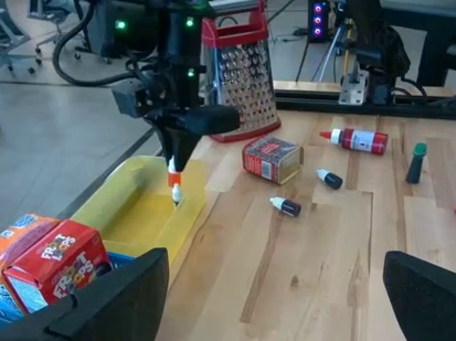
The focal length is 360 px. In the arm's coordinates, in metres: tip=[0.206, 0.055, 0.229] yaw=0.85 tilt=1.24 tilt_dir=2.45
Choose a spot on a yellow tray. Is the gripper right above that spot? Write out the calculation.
Yellow tray: at (129, 210)
Spot straight below the gripper: below the image
Offset right in the image ≈ -0.187 m
Offset up in the image ≈ 0.301 m
Image right, in the arm's axes = (cos(yaw), sin(yaw)) = (cos(0.85), sin(0.85)) = (0.660, 0.751)
Image up, in the arm's axes = (-sin(yaw), cos(yaw)) = (-0.751, 0.660)
Move = offset right × image right + offset up × image up = -0.187 × (0.660, 0.751) + 0.301 × (-0.751, 0.660) = (-0.349, 0.058) m
Target = tip + move = (0.206, 0.055) + (-0.349, 0.058) = (-0.143, 0.113) m
Length of the move = √((-0.349)² + 0.058²) = 0.354 m
Lined up (within 0.02 m)? 0.354 ≥ 0.02, so no
